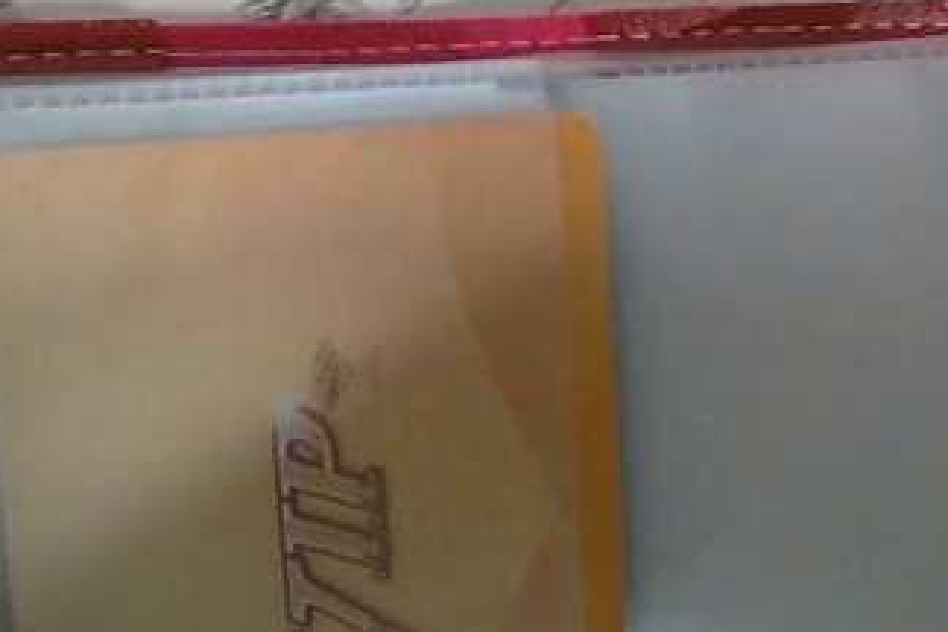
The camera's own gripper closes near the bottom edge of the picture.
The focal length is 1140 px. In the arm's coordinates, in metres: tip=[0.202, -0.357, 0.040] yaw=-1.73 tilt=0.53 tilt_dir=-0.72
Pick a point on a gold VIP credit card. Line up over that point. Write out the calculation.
Gold VIP credit card: at (296, 498)
Going straight down, the gripper lands at: (459, 589)
Error right in the picture: about -0.015 m
Error up in the picture: about 0.010 m
Picture right, in the arm's axes = (cos(yaw), sin(yaw)) = (cos(-1.73), sin(-1.73)) = (-0.159, -0.987)
Picture up, in the arm's axes = (-sin(yaw), cos(yaw)) = (0.987, -0.159)
Move = error right * picture right + error up * picture up = -0.015 * (-0.159, -0.987) + 0.010 * (0.987, -0.159) = (0.012, 0.013) m
Goal = tip + move = (0.202, -0.357) + (0.012, 0.013) = (0.214, -0.344) m
Distance to move = sqrt(0.012^2 + 0.013^2) = 0.018 m
Lined up before moving (within 0.02 m)? 0.018 < 0.02, so yes
